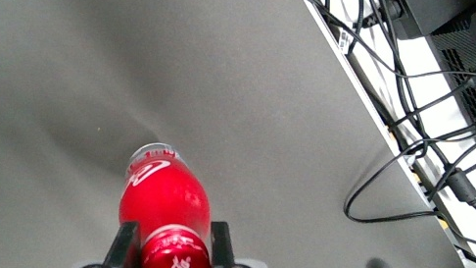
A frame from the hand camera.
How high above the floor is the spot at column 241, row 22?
Roughly 0.0 centimetres

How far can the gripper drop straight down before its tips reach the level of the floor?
Roughly 21.1 centimetres

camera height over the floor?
Roughly 36.2 centimetres

